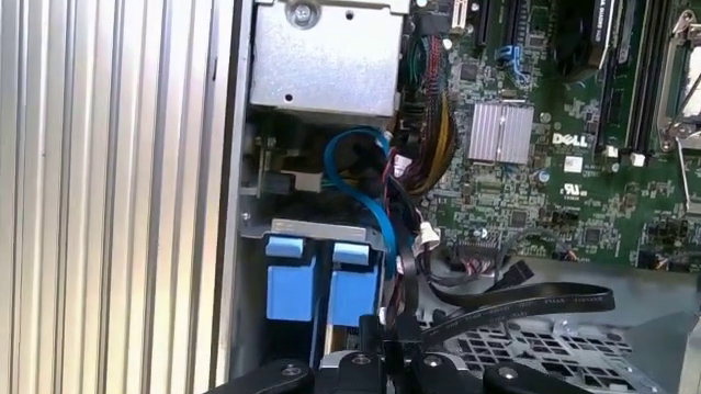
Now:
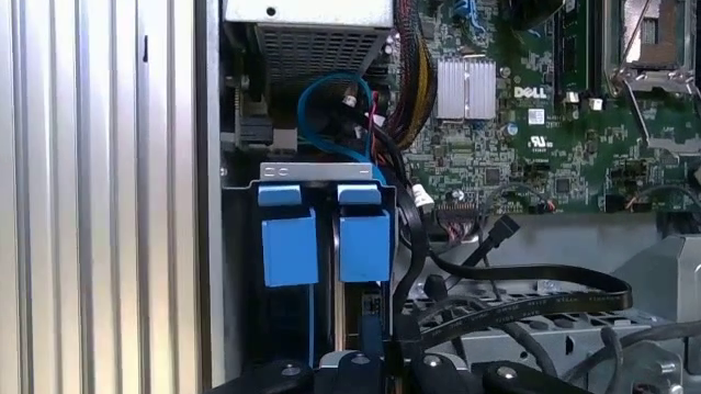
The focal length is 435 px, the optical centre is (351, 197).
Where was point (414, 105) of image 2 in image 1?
[433, 158]
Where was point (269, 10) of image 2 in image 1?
[287, 96]
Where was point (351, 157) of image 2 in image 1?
[363, 204]
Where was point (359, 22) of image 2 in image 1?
[363, 110]
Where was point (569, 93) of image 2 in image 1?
[609, 147]
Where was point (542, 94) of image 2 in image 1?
[583, 143]
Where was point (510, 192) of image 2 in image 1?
[535, 236]
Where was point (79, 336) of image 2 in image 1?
[142, 308]
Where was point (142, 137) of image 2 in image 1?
[204, 148]
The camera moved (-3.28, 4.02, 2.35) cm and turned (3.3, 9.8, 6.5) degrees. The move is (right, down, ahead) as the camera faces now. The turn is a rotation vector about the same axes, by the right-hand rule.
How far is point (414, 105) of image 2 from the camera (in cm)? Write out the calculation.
Same point in image 1: (433, 158)
Lens distortion: small
Without the rotation = (433, 158) rotated by (-3.3, -9.8, -6.5) degrees = (354, 179)
Disparity in y = 179 − 105 = 74 px
Pixels from centre = 179 − 197 = -18 px
Depth = (focal length × move down − pixels from centre × move ahead) / disparity = (435 × 4.02 − (-18) × 2.35) / 74 = (1748.7 − (-42.3)) / 74 = 1791 / 74 = 24.2 cm
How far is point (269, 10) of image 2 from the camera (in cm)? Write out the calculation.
Same point in image 1: (287, 96)
Lens distortion: small
Without the rotation = (287, 96) rotated by (-3.3, -9.8, -6.5) degrees = (199, 131)
Disparity in y = 131 − 10 = 121 px
Pixels from centre = 131 − 197 = -66 px
Depth = (focal length × move down − pixels from centre × move ahead) / disparity = (435 × 4.02 − (-66) × 2.35) / 121 = (1748.7 − (-155.1)) / 121 = 1903.8 / 121 = 15.7 cm
